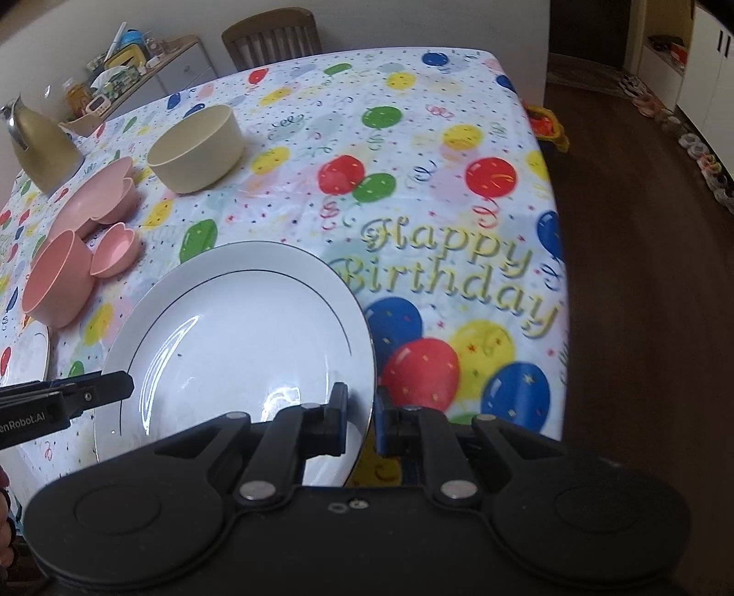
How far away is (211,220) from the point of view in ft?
0.936

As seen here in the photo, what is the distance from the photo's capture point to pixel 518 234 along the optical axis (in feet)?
0.702

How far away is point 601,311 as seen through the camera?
0.866 metres

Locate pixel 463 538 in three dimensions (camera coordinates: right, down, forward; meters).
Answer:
(0.017, 0.036, 0.044)

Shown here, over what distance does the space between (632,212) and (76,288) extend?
63.79 inches

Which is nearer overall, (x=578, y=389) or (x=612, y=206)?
(x=578, y=389)

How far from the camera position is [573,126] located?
4.251ft

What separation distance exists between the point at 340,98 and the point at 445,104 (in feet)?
0.425

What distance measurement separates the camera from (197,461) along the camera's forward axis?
6.2 cm

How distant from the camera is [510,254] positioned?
20.8 cm

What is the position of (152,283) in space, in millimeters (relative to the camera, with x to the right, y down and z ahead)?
(-189, -27, 271)

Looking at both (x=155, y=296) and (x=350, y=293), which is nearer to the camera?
(x=350, y=293)

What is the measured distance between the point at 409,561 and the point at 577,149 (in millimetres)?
1727

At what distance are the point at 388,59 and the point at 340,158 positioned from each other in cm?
25.6

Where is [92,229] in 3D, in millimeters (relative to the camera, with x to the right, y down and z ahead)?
(-355, -109, 342)

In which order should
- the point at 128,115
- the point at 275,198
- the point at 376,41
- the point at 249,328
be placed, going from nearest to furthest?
the point at 249,328 → the point at 275,198 → the point at 128,115 → the point at 376,41

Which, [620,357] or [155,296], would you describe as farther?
[620,357]

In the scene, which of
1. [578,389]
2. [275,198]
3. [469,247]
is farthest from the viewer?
[578,389]

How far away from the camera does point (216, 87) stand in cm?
47.7

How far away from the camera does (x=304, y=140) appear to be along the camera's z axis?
0.320 m

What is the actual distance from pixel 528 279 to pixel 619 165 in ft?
5.184

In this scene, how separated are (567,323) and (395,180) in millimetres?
171

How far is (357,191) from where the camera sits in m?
0.264
